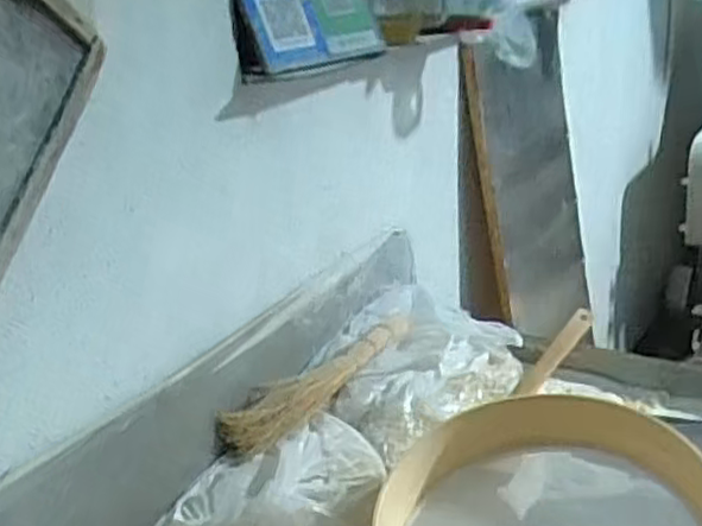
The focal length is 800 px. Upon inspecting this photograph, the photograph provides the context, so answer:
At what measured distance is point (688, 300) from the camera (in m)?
2.03

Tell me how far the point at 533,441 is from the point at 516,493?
0.07 meters

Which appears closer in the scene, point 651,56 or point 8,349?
point 8,349

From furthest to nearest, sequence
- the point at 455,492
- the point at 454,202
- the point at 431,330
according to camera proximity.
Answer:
the point at 454,202, the point at 431,330, the point at 455,492

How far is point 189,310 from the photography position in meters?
0.78

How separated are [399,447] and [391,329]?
0.18 metres

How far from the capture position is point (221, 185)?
81.5cm

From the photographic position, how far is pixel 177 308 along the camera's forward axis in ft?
2.53

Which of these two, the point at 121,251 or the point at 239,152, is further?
the point at 239,152

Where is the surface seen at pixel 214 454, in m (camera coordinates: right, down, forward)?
(-0.141, 0.198, 0.809)

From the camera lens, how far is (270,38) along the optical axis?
844 millimetres

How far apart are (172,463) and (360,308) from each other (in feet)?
1.09

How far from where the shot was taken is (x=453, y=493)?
0.80m

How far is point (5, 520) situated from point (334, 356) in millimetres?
426

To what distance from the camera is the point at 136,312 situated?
731mm

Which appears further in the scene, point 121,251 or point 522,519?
point 522,519

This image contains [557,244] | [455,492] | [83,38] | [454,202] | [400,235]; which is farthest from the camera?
[557,244]

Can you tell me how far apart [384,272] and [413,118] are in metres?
0.23

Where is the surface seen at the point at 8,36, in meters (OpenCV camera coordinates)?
(-0.236, -0.156, 0.547)

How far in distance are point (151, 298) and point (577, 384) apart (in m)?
0.55

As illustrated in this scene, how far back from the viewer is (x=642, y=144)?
2081 mm

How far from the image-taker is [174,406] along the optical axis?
29.85 inches

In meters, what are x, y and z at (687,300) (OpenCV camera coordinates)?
(0.842, 0.097, 2.035)
